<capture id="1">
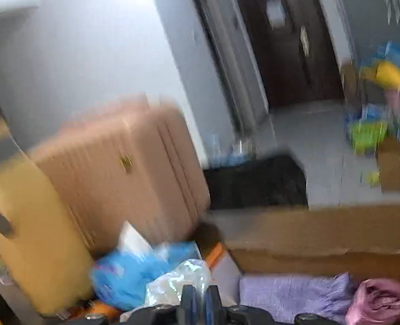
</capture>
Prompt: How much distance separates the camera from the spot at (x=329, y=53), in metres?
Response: 4.09 metres

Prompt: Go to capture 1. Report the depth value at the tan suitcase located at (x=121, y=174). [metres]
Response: 0.48 metres

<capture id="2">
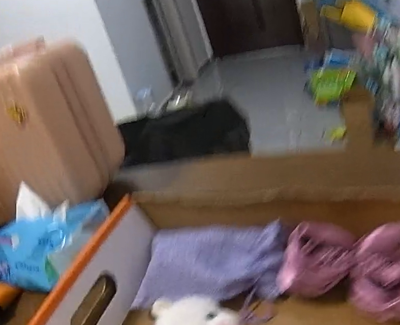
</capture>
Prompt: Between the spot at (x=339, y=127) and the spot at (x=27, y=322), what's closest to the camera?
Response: The spot at (x=27, y=322)

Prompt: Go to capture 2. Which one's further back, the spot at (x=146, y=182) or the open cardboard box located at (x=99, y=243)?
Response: The spot at (x=146, y=182)

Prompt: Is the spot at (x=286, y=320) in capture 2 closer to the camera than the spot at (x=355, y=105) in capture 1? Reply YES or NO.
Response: YES

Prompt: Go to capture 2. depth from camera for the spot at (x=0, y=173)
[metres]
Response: 0.49 metres

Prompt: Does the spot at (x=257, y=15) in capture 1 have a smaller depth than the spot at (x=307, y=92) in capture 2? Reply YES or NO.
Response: NO

